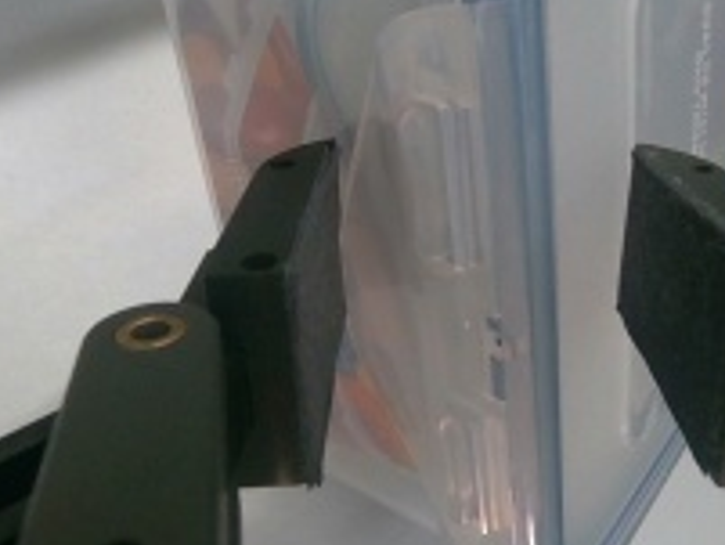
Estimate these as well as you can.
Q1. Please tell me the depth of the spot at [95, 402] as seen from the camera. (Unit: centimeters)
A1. 6.9cm.

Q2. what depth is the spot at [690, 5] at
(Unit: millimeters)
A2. 154mm.

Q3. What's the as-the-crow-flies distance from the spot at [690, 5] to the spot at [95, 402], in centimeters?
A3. 14.1cm.

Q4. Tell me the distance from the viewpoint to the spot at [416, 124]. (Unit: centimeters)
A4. 10.6cm.

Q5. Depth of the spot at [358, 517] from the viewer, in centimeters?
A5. 17.8cm.

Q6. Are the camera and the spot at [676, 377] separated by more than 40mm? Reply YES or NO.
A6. YES.

